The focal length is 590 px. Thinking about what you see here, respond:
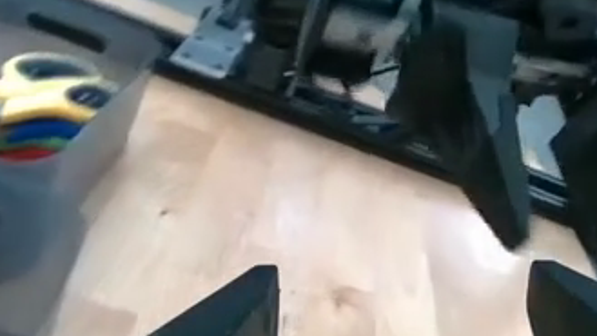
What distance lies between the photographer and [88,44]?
0.433 metres

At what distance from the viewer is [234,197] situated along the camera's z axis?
444 mm

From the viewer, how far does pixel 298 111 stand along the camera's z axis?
0.566 m

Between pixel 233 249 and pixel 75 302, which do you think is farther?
pixel 233 249

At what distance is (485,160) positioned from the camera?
0.196 meters

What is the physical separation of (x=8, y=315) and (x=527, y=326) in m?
0.347

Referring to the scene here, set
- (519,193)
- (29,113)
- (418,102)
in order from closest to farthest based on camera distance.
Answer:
(519,193) → (418,102) → (29,113)

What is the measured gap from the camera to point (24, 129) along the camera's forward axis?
1.174ft

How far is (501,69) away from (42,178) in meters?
0.203

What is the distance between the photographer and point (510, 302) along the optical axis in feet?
1.476

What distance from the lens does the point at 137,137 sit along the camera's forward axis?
0.466 m

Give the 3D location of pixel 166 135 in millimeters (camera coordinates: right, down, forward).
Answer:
(-105, -26, 482)

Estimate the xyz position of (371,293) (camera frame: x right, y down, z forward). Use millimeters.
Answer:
(51, 86, 402)

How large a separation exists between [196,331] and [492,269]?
0.442m

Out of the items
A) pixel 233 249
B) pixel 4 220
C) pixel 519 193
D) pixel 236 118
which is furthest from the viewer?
pixel 236 118

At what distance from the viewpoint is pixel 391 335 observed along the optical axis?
0.374 meters

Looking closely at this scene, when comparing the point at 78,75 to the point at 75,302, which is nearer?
the point at 75,302

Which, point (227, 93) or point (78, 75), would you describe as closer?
point (78, 75)

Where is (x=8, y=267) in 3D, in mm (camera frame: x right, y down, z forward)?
(-134, 46, 282)

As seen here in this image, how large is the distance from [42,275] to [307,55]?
16.4 cm

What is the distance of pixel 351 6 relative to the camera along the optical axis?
20.0 centimetres

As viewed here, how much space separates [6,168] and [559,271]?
0.239 meters

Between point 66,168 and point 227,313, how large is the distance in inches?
9.25
